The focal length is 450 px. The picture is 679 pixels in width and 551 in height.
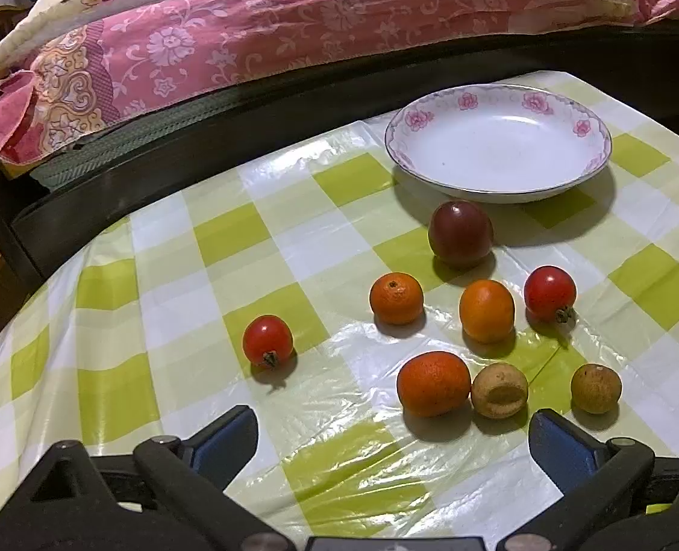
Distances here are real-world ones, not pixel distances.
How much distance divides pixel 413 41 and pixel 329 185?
0.189 meters

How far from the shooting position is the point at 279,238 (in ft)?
1.119

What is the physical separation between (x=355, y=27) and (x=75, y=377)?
0.385 m

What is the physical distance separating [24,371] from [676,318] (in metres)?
0.494

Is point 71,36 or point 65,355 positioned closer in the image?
point 65,355

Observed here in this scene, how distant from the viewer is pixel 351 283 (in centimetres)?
29.3

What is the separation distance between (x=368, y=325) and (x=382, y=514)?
114 mm

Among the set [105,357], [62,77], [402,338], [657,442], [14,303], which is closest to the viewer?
[657,442]

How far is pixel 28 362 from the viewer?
320mm

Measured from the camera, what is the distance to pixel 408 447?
0.673ft

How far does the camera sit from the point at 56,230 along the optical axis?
39.3 centimetres

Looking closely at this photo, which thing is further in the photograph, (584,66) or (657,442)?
(584,66)

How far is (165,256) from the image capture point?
1.154ft

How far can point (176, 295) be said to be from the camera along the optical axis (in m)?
0.316

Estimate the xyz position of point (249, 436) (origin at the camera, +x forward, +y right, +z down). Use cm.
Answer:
(13.4, -3.0, 5.0)

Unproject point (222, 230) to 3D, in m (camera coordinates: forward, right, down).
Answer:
(0.363, -0.097, -0.038)

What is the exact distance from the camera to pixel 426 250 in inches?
11.88

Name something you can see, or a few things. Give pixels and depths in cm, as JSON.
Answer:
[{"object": "brown longan", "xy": [500, 391], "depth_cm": 19.4}, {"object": "dark plum", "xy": [461, 233], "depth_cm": 26.5}, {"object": "orange", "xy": [434, 384], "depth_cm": 19.9}, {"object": "bed", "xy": [331, 11], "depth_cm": 37.7}, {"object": "plate", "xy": [590, 128], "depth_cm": 32.3}]
